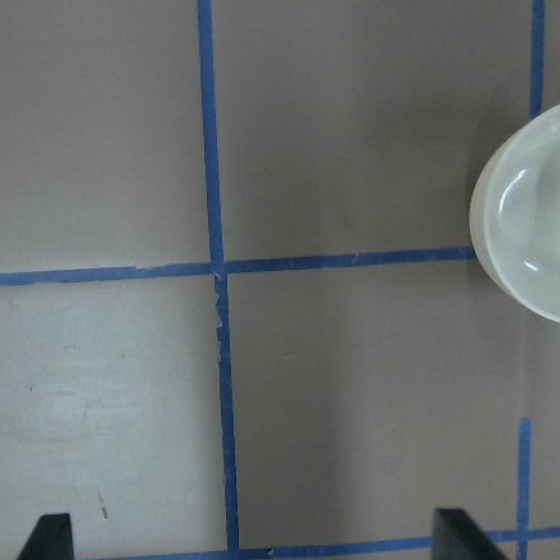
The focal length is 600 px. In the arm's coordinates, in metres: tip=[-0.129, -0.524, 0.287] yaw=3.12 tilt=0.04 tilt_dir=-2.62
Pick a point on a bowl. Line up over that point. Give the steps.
Bowl: pixel (551, 211)
Where the gripper would land: (208, 349)
Gap right in the picture ≈ 0.264 m
Gap up in the picture ≈ 0.100 m
Picture right, in the arm's axes = (cos(yaw), sin(yaw)) = (cos(3.12), sin(3.12)) = (-1.000, 0.022)
Picture up, in the arm's axes = (-sin(yaw), cos(yaw)) = (-0.022, -1.000)
Move = gap right × picture right + gap up × picture up = 0.264 × (-1.000, 0.022) + 0.100 × (-0.022, -1.000) = (-0.266, -0.094) m
Target = tip + move = (-0.129, -0.524) + (-0.266, -0.094) = (-0.395, -0.618) m
Length of the move = √((-0.266)² + (-0.094)²) = 0.282 m
Already lined up (within 0.02 m)? 0.282 ≥ 0.02, so no
